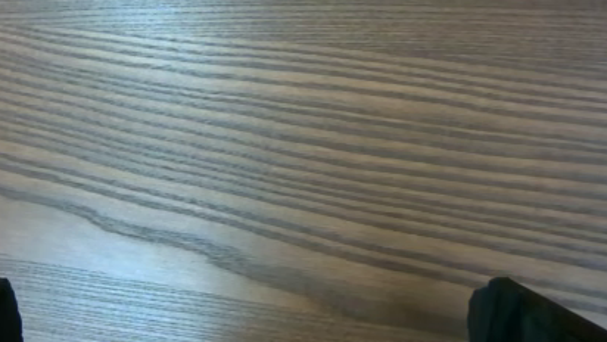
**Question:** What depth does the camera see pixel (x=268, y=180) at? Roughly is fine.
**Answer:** Depth: 28 cm.

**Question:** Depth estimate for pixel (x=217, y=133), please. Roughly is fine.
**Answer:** The depth is 28 cm.

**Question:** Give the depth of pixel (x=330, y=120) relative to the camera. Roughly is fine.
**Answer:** Depth: 27 cm.

